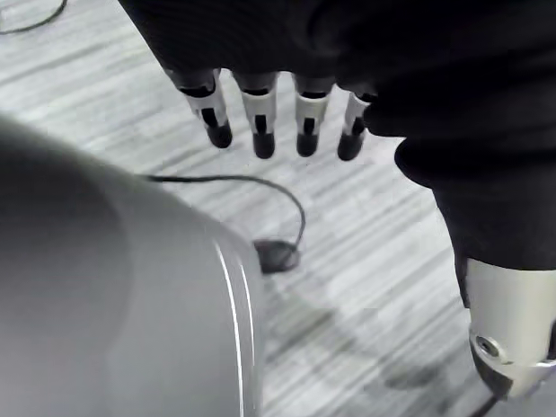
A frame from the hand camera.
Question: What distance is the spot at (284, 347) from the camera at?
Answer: 52.3 centimetres

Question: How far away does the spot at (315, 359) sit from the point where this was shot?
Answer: 52.6 centimetres

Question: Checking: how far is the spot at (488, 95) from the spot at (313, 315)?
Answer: 54.0 centimetres

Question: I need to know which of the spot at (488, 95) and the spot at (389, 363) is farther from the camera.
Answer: the spot at (389, 363)

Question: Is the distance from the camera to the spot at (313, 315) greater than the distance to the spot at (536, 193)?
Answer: yes

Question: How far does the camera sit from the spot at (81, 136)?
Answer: 50.9 centimetres

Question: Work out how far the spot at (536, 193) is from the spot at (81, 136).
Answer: 63.0 centimetres

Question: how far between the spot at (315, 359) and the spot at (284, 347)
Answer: 6.9 centimetres

